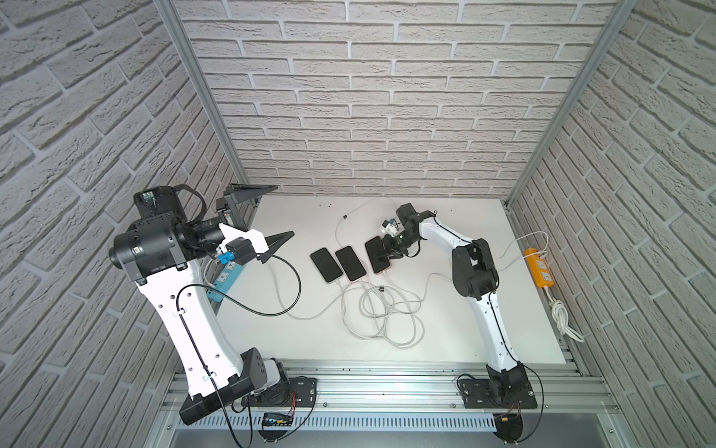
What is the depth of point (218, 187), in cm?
99.1
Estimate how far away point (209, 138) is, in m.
0.94
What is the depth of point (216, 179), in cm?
97.9
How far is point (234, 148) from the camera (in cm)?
104.5
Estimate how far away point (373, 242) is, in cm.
107.0
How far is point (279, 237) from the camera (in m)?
0.51
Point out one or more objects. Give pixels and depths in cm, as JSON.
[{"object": "long white charging cable", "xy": [394, 316], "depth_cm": 88.8}, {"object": "phone with pink case", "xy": [348, 260], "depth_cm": 101.8}]
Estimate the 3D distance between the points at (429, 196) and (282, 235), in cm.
87.9
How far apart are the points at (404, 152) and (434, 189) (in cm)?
25.4
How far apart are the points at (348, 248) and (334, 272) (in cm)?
11.6
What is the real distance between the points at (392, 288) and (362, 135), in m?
0.57
